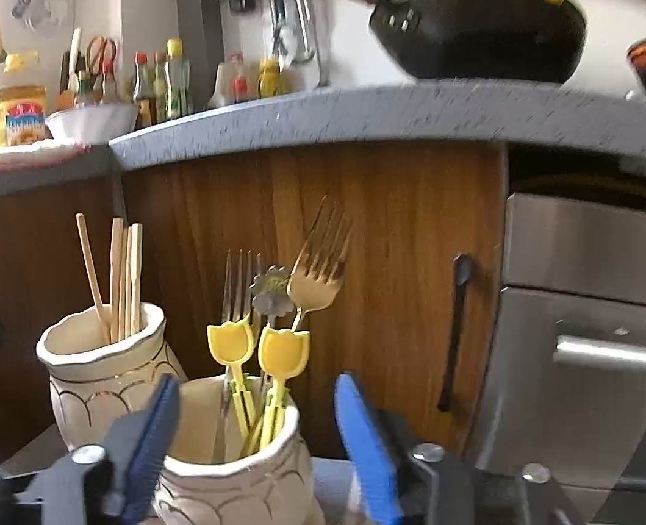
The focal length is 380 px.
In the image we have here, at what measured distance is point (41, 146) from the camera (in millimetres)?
321

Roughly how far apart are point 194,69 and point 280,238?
2.499 ft

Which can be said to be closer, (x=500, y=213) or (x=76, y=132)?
(x=500, y=213)

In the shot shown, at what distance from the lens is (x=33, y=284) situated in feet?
1.155

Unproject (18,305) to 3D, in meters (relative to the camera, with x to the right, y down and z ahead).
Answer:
(-0.354, 0.045, 0.333)

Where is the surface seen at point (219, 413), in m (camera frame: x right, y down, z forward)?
(-0.057, 0.086, 0.196)

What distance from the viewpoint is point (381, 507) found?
7.0 cm

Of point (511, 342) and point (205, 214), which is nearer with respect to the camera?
point (511, 342)

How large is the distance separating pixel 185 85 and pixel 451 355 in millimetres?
718

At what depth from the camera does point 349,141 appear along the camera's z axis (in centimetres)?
29.7

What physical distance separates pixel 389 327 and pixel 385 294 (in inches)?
1.29

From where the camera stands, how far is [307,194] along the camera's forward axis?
347 millimetres

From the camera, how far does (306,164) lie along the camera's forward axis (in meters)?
0.340

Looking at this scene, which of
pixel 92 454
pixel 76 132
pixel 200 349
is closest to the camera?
pixel 92 454

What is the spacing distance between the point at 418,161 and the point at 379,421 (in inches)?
9.72

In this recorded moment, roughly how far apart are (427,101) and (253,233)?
0.220 m

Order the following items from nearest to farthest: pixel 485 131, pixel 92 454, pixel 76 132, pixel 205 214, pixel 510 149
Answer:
1. pixel 92 454
2. pixel 485 131
3. pixel 510 149
4. pixel 205 214
5. pixel 76 132

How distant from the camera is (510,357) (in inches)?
11.82

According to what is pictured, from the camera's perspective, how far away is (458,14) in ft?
1.197

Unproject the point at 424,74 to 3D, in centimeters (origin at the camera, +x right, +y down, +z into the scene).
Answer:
(16.1, -27.7, 49.6)

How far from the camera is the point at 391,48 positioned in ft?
1.601

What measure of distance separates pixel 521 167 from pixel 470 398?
0.698ft

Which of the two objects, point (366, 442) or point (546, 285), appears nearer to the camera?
point (366, 442)
